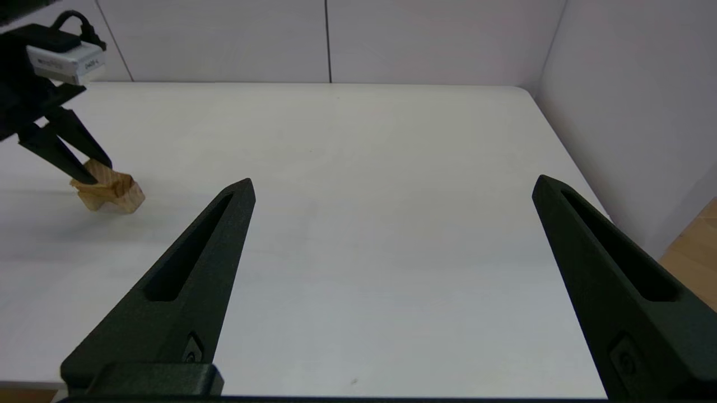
Input: does the camera sit more than 20 cm from the block seen at [109, 193]
Output: yes
Input: How far off is the spot at [494, 54] from the spot at [22, 322]?
Output: around 72.7 cm
Input: Say which is nearer to the lens: the spot at [0, 248] or the spot at [426, 35].
Output: the spot at [0, 248]
Input: Give the depth of the spot at [494, 54] relative to the camera.
Output: around 63.5 cm
Input: Estimate the distance from the camera to the spot at [114, 266].
Output: around 37.3 cm
Input: what depth is the spot at [22, 322] at
Output: around 32.6 cm
Input: What is the depth value of the spot at [615, 351]?
Output: around 8.0 cm
Input: Compute the depth of the spot at [666, 311] in camera coordinates.
Output: around 7.3 cm
